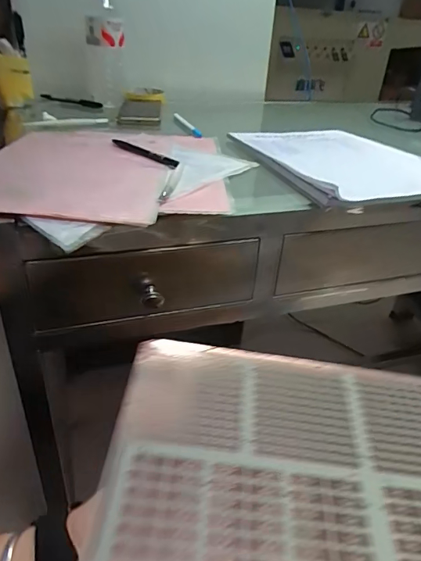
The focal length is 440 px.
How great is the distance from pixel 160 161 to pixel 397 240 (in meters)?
0.32

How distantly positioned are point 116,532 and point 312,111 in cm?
106.0

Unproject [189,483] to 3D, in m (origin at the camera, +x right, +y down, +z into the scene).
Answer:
(-0.015, 0.146, 0.315)

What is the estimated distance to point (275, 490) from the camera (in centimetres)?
31.8

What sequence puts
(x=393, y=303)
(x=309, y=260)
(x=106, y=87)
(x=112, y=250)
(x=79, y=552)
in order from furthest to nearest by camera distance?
(x=393, y=303), (x=106, y=87), (x=309, y=260), (x=112, y=250), (x=79, y=552)

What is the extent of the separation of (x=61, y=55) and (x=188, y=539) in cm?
88.6

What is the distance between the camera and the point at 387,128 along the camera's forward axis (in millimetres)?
899

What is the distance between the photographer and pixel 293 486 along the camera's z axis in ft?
1.05

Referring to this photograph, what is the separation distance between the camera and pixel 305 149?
70.2 cm

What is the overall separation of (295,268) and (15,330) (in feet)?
1.08

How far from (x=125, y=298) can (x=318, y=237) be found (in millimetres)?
237

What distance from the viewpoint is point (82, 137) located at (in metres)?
0.63

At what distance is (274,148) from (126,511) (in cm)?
55.2

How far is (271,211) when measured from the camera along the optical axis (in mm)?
481

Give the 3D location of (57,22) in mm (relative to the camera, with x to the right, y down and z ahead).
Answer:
(-275, -466, 787)

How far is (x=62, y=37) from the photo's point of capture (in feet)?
2.67

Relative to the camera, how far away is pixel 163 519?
11.59 inches

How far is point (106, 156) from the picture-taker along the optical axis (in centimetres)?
57.0

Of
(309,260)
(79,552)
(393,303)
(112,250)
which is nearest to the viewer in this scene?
(79,552)

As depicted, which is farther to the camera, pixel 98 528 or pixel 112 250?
pixel 112 250

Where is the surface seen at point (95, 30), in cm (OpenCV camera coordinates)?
(-18.9, -40.9, 71.5)

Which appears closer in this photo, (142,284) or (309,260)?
(142,284)

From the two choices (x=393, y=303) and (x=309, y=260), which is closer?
(x=309, y=260)
